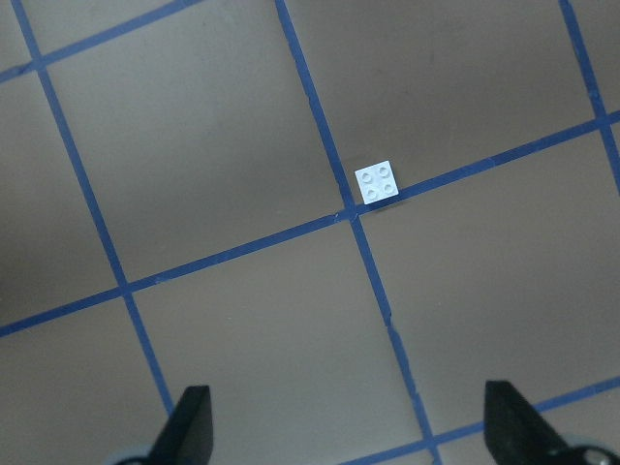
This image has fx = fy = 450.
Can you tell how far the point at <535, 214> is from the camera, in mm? 415 mm
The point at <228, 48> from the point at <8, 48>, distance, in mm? 220 mm
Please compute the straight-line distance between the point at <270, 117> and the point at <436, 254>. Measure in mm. 202 mm
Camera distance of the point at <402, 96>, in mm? 415 mm
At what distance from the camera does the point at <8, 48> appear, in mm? 438 mm
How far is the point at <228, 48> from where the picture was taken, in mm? 423 mm
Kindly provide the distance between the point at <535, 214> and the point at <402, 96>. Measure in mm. 164 mm
